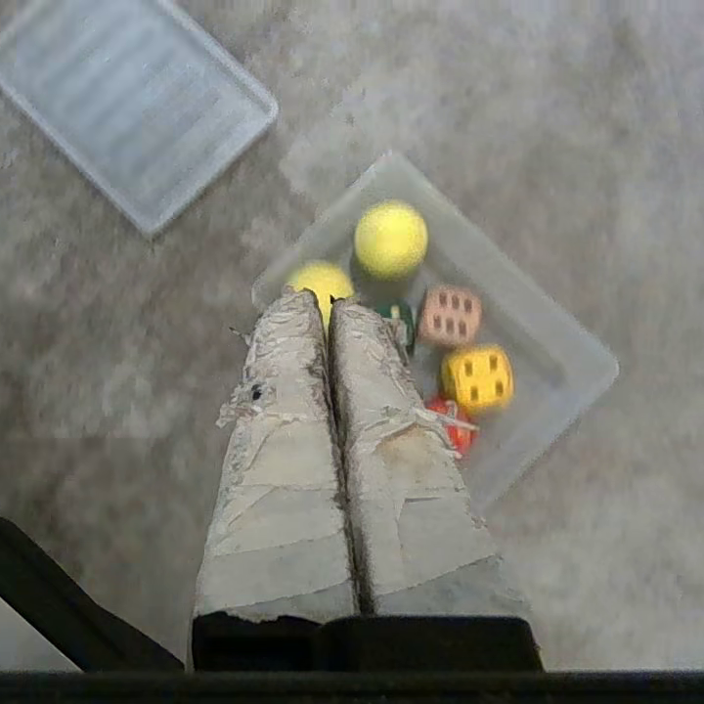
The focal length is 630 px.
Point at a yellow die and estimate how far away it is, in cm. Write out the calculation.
Location: (477, 379)
Endpoints: (442, 387), (511, 371)
Apparent size = √((511 - 442)² + (387 - 371)²) = 71 px
Real size ≈ 5.8 cm
Depth = focal length · real size / apparent size = 630 · 5.8 / 71 = 51.5 cm
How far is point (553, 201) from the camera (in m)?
0.598
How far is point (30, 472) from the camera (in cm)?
60.3
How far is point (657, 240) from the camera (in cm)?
58.9
